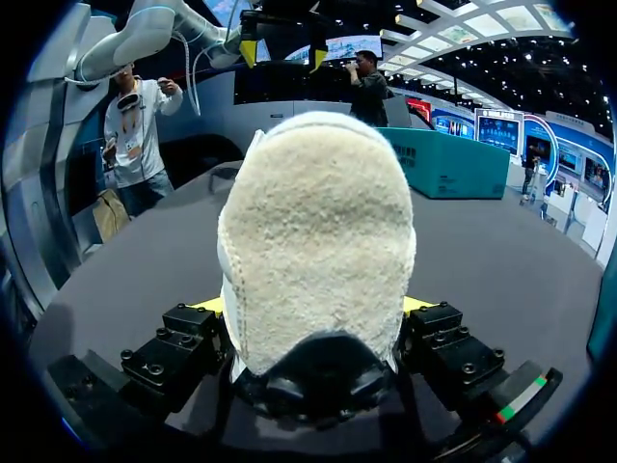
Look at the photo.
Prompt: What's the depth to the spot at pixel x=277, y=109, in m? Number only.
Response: 2.20

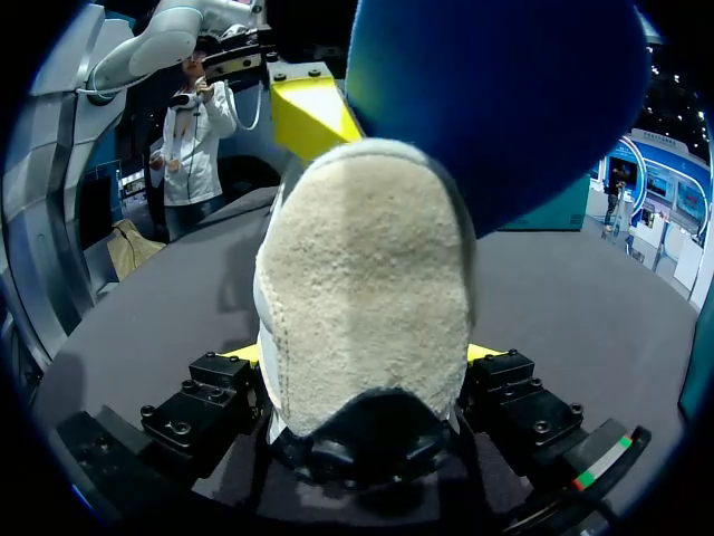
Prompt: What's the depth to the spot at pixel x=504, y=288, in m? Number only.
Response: 0.21

